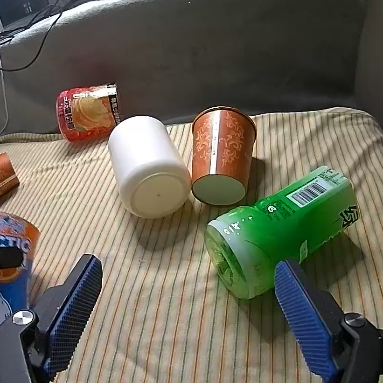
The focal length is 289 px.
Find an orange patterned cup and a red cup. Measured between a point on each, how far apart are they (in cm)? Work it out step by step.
Orange patterned cup: at (222, 162), depth: about 25.8 cm
Red cup: at (89, 111), depth: about 39.7 cm
Offset in the image plane: about 19.6 cm
Depth offset = 39.7 - 25.8 = 13.9 cm
Total distance = sqrt(offset in the image plane^2 + depth offset^2) = sqrt(19.6^2 + 13.9^2) = 24.0 cm
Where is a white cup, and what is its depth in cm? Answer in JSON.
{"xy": [150, 171], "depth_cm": 25.3}
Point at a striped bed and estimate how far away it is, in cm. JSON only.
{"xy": [184, 358], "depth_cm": 18.6}
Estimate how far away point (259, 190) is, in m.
0.30
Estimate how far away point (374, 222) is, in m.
0.23
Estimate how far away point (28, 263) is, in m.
0.22
